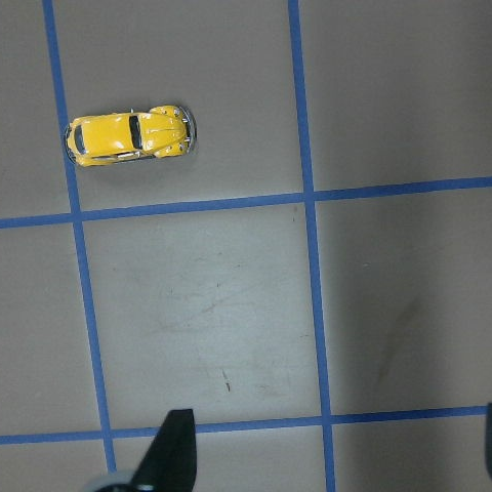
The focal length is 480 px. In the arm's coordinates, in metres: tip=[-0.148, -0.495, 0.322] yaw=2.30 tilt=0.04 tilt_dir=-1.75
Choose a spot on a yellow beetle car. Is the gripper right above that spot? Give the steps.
Yellow beetle car: pixel (164, 132)
Spot straight below the gripper: (322, 277)
Error right in the image ≈ -0.148 m
Error up in the image ≈ 0.145 m
Image right, in the arm's axes = (cos(yaw), sin(yaw)) = (cos(2.30), sin(2.30)) = (-0.666, 0.746)
Image up, in the arm's axes = (-sin(yaw), cos(yaw)) = (-0.746, -0.666)
Move = error right * image right + error up * image up = -0.148 * (-0.666, 0.746) + 0.145 * (-0.746, -0.666) = (-0.010, -0.207) m
New position = tip + move = (-0.148, -0.495) + (-0.010, -0.207) = (-0.158, -0.702) m
Length of the move = sqrt((-0.010)^2 + (-0.207)^2) = 0.207 m
Lined up (within 0.02 m)? 0.207 >= 0.02, so no
